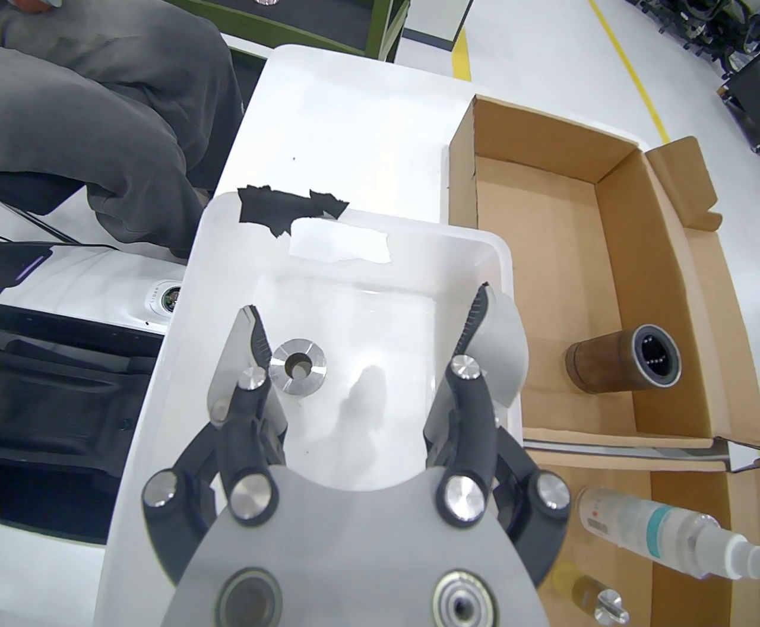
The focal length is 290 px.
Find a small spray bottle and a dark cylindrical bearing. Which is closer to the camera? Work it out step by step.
Small spray bottle: pixel (654, 531), depth ≈ 16.7 cm
Dark cylindrical bearing: pixel (623, 358), depth ≈ 21.5 cm
Compare the depths: 16.7 < 21.5
Closer to the camera: small spray bottle
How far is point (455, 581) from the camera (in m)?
0.05
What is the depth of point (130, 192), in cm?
40.5
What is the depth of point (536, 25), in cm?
174.7
